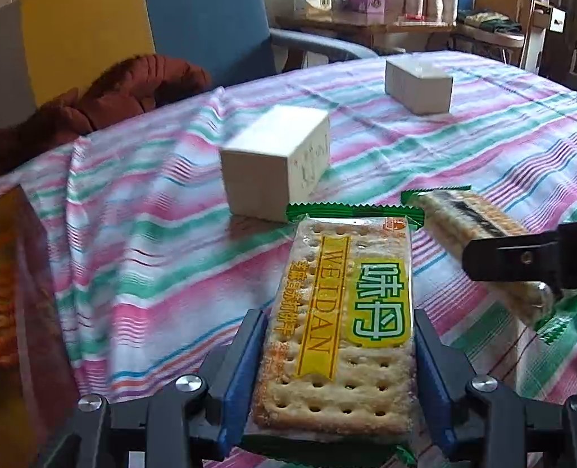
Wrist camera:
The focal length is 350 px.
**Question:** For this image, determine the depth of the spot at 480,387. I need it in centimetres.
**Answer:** 6.7 cm

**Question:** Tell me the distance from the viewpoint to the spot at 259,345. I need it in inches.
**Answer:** 4.1 in

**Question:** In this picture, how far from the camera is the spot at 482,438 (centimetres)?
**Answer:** 5.4 cm

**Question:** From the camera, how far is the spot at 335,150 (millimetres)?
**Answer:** 315 mm

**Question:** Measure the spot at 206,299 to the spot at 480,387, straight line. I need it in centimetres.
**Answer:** 15.2 cm

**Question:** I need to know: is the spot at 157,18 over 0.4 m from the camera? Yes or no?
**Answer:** yes

